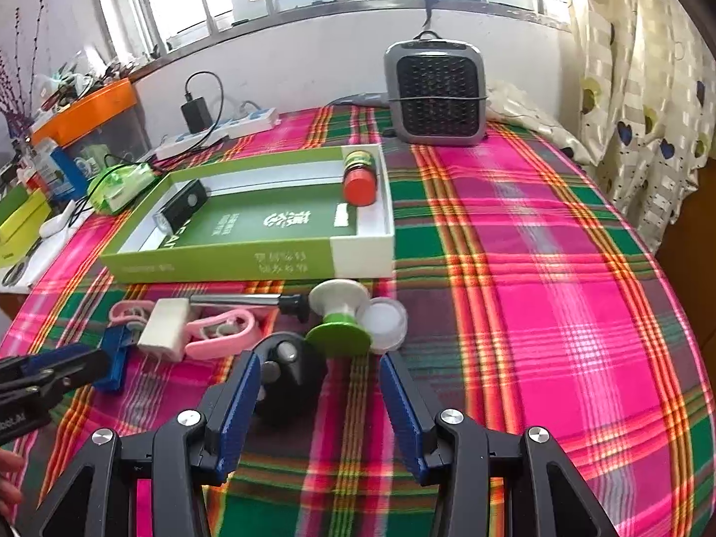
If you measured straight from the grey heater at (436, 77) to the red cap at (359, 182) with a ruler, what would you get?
about 173 millimeters
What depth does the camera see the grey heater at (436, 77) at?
about 260 millimeters
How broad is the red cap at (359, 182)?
about 27 millimeters
